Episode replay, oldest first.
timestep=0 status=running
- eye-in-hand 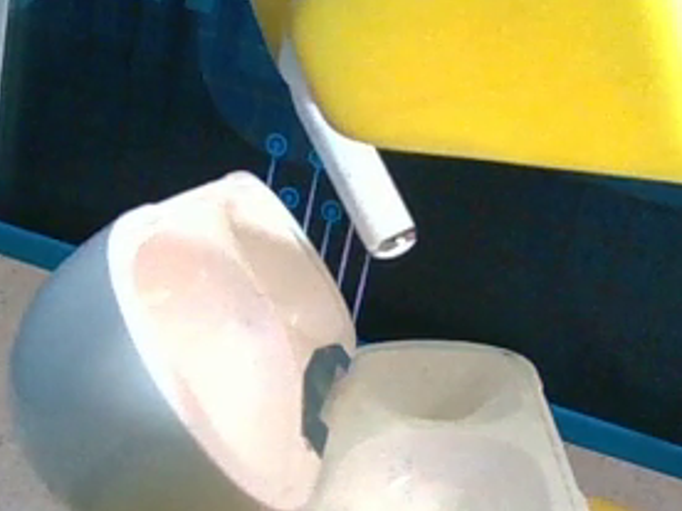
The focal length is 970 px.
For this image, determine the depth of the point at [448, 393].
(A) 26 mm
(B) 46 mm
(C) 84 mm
C
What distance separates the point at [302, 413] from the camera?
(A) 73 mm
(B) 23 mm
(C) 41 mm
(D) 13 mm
A
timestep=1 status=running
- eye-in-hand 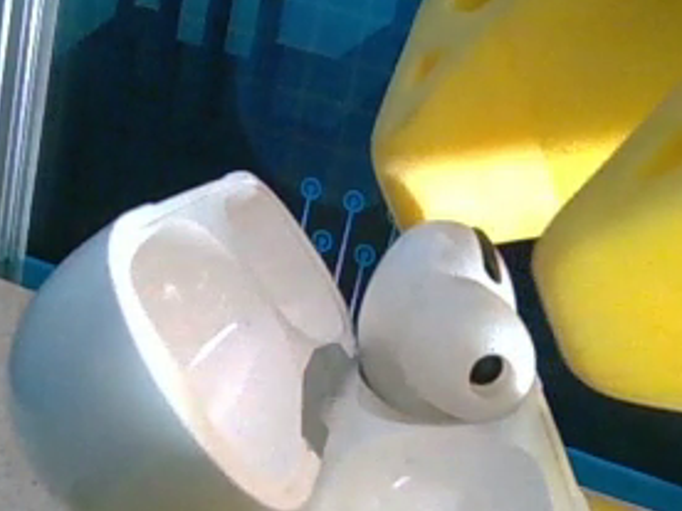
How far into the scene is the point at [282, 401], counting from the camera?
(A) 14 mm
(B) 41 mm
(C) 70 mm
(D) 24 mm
C
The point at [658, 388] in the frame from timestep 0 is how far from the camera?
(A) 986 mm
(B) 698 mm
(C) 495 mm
B
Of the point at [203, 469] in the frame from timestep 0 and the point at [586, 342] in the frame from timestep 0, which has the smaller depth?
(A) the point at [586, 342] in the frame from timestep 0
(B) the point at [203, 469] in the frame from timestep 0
B
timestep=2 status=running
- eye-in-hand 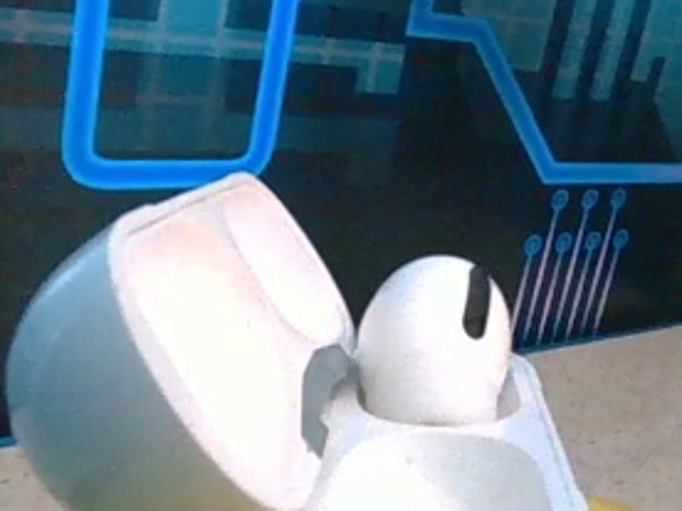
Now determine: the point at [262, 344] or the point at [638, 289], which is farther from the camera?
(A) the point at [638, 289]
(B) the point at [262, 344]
A
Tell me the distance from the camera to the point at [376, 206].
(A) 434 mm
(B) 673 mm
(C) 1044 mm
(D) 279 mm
B
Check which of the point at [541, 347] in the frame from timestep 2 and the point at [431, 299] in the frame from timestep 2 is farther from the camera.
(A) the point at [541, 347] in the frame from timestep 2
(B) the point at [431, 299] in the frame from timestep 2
A
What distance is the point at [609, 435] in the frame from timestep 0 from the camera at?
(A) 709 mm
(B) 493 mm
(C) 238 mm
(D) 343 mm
A
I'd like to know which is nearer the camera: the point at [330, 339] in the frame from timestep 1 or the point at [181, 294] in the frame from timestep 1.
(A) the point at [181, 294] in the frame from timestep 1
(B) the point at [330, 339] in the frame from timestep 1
A
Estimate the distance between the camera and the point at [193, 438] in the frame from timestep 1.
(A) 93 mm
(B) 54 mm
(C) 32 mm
B
